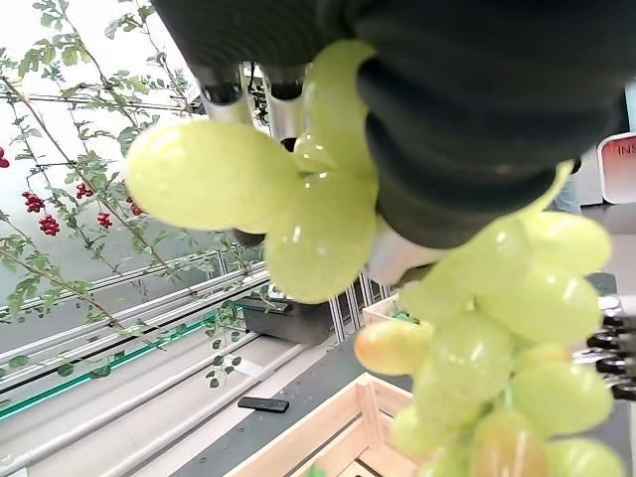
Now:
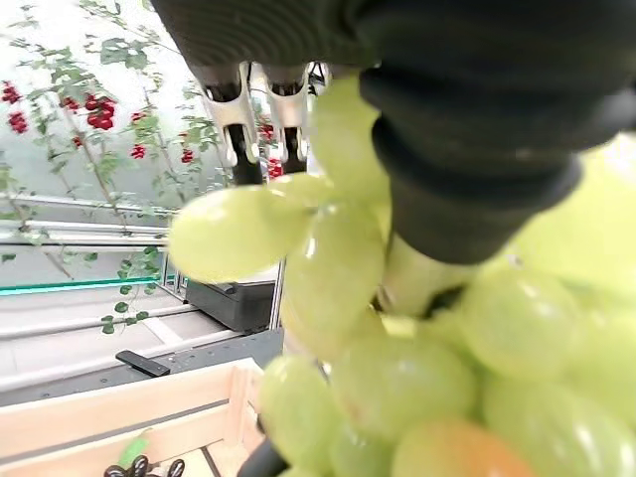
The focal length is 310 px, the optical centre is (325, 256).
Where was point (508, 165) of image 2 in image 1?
on the gripper
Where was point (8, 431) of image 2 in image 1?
out of view
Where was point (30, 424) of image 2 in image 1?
out of view
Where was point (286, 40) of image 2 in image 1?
on the gripper
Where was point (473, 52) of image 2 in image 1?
on the gripper
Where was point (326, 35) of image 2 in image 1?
on the gripper
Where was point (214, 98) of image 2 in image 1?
on the gripper
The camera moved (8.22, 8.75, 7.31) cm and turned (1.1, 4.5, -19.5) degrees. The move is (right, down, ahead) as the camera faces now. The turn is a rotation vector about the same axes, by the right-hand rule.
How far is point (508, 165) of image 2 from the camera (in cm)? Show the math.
In image 1: it moves with the camera, so can't triangulate
Depth by eye ≈ 5.2 cm
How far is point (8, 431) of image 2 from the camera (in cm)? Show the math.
In image 1: out of view, so can't triangulate
Depth by eye ≈ 31.5 cm
